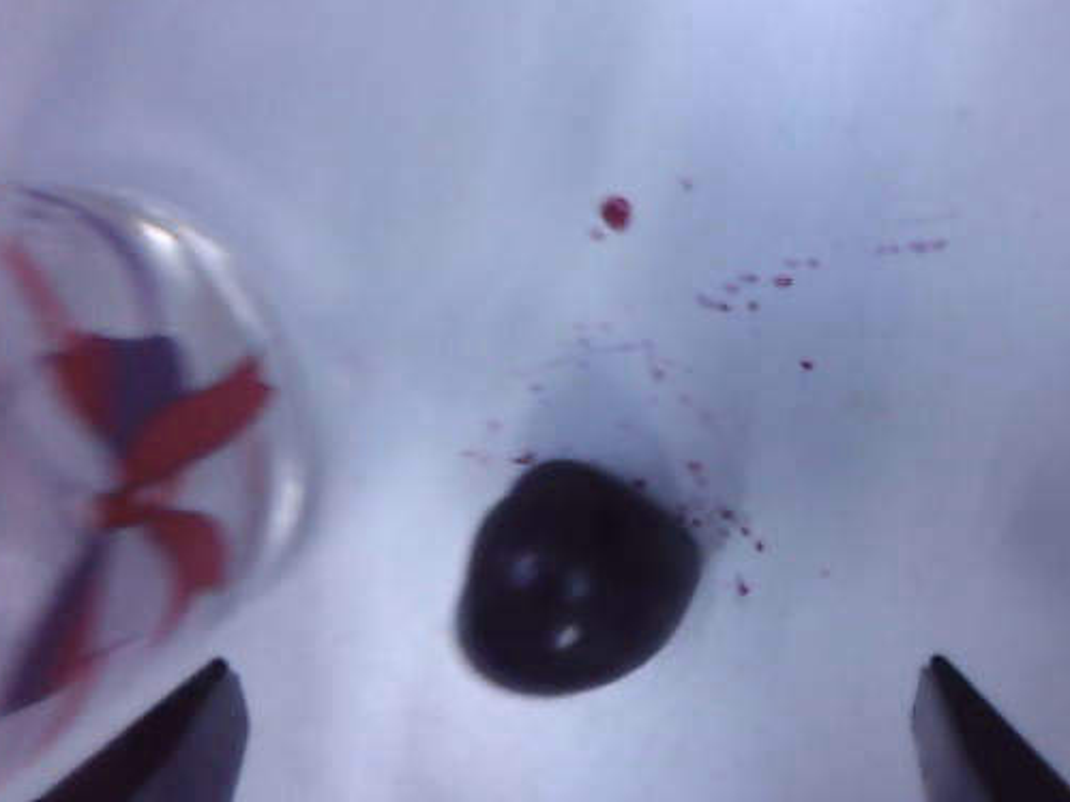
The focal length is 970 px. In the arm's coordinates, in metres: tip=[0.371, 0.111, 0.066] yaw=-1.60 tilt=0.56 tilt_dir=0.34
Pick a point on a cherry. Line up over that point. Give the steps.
Cherry: at (575, 577)
Spot straight below the gripper: (622, 610)
Error right in the picture ~ -0.004 m
Error up in the picture ~ 0.004 m
Picture right, in the arm's axes = (cos(yaw), sin(yaw)) = (cos(-1.60), sin(-1.60)) = (-0.029, -1.000)
Picture up, in the arm's axes = (-sin(yaw), cos(yaw)) = (1.000, -0.029)
Move = error right * picture right + error up * picture up = -0.004 * (-0.029, -1.000) + 0.004 * (1.000, -0.029) = (0.004, 0.004) m
Target = tip + move = (0.371, 0.111) + (0.004, 0.004) = (0.375, 0.115) m
Distance to move = sqrt(0.004**2 + 0.004**2) = 0.006 m
Already lined up (within 0.02 m)? 0.006 < 0.02, so yes
